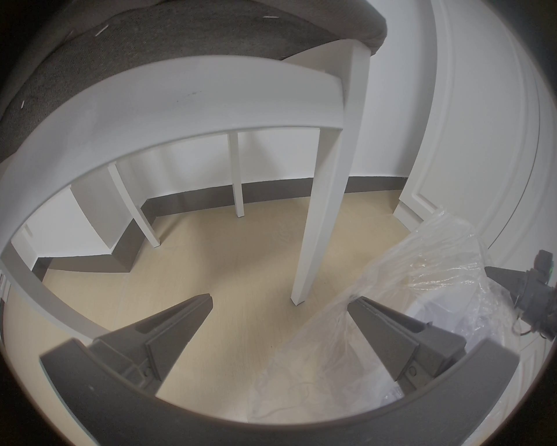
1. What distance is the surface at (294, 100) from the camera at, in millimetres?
70
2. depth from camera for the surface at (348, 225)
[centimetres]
54.0
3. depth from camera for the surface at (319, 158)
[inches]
5.0
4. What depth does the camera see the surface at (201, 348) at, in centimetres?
23.9
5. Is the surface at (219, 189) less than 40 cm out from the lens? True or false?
false
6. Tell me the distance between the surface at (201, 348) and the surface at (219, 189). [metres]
0.514
